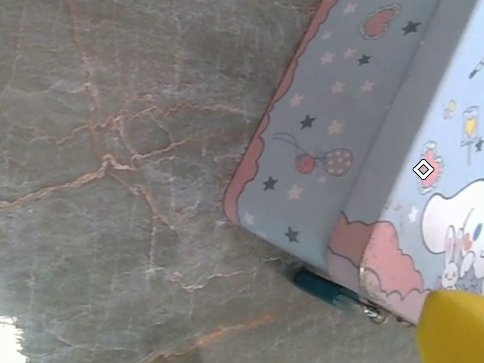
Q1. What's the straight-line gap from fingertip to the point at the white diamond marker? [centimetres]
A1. Around 11.5 cm.

